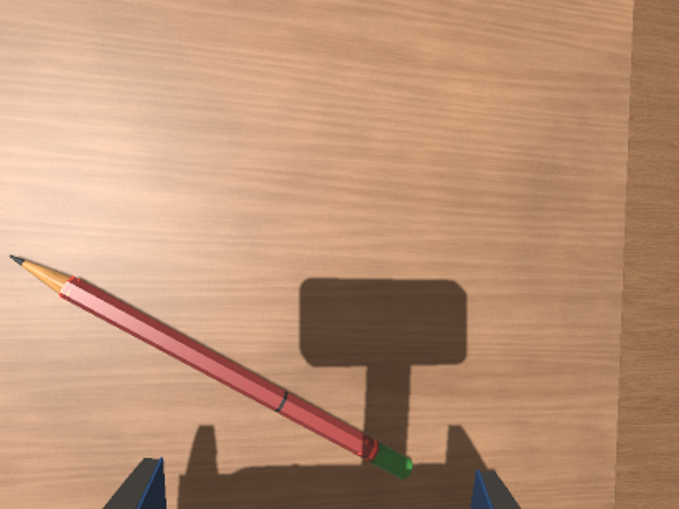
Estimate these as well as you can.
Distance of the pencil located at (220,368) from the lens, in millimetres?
170
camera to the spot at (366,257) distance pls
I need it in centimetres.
18.9
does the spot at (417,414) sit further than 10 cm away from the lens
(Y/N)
Y.
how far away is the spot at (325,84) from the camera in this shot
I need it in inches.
7.3
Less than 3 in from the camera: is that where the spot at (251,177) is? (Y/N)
N.
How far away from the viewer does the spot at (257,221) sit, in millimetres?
180
